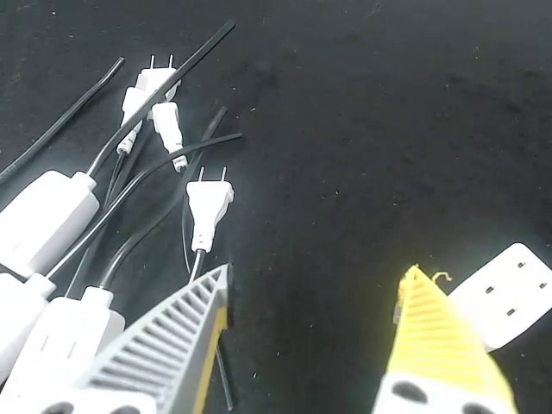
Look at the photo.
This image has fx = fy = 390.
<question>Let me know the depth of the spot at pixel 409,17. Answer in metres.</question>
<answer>0.331 metres.</answer>
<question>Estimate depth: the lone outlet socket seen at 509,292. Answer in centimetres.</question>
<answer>18.3 centimetres from the camera.</answer>
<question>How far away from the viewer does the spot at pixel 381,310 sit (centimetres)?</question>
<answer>The depth is 19.1 centimetres.</answer>
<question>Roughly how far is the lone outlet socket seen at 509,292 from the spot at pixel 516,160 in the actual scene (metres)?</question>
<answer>Just about 0.103 metres.</answer>
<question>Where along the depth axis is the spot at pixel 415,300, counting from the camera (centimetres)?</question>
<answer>Roughly 10.3 centimetres.</answer>
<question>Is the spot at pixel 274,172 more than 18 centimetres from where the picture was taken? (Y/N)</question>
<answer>Y</answer>
